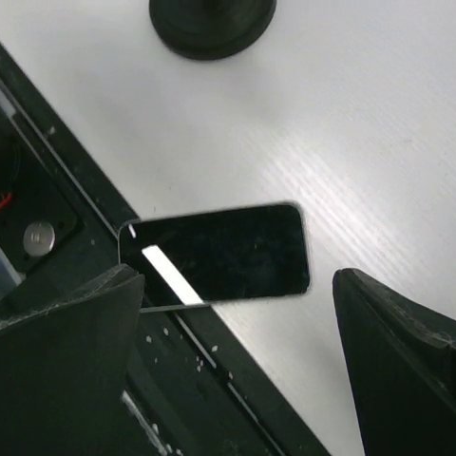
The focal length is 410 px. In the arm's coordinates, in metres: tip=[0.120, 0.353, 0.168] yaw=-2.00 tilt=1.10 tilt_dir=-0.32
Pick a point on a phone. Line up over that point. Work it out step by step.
Phone: pixel (222, 256)
Going straight down, the gripper lands at: (285, 295)
Gap right in the image ≈ -0.046 m
Gap up in the image ≈ 0.030 m
Image right, in the arm's axes = (cos(yaw), sin(yaw)) = (cos(-2.00), sin(-2.00)) = (-0.416, -0.909)
Image up, in the arm's axes = (-sin(yaw), cos(yaw)) = (0.909, -0.416)
Move = gap right * image right + gap up * image up = -0.046 * (-0.416, -0.909) + 0.030 * (0.909, -0.416) = (0.046, 0.029) m
New position = tip + move = (0.120, 0.353) + (0.046, 0.029) = (0.166, 0.382) m
Distance to move = sqrt(0.046^2 + 0.029^2) = 0.054 m
Lined up to begin with (within 0.02 m)? 0.054 >= 0.02, so no
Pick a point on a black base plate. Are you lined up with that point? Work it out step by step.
Black base plate: pixel (206, 28)
Going straight down, the gripper lands at: (285, 295)
Gap right in the image ≈ -0.060 m
Gap up in the image ≈ 0.223 m
Image right, in the arm's axes = (cos(yaw), sin(yaw)) = (cos(-2.00), sin(-2.00)) = (-0.416, -0.909)
Image up, in the arm's axes = (-sin(yaw), cos(yaw)) = (0.909, -0.416)
Move = gap right * image right + gap up * image up = -0.060 * (-0.416, -0.909) + 0.223 * (0.909, -0.416) = (0.228, -0.038) m
New position = tip + move = (0.120, 0.353) + (0.228, -0.038) = (0.348, 0.315) m
Distance to move = sqrt(0.228^2 + (-0.038)^2) = 0.231 m
Lined up (within 0.02 m)? 0.231 >= 0.02, so no
